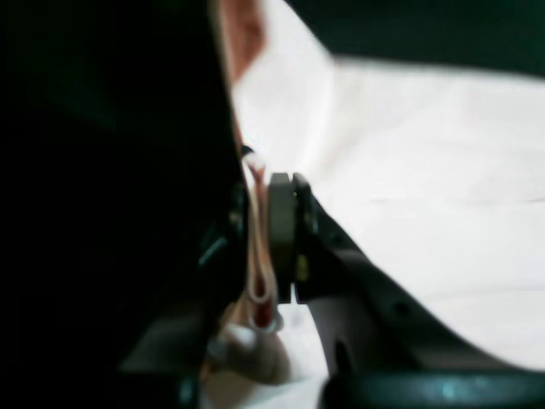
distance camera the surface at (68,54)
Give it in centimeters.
Roughly 15.1cm.

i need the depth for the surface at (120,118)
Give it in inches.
Its depth is about 6.2in.

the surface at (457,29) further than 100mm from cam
Yes.

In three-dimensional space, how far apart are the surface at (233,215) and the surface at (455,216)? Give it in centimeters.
Just about 16.1cm.

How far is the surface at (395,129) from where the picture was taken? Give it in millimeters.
Approximately 187mm.

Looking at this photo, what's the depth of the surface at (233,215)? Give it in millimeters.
Roughly 92mm from the viewpoint.

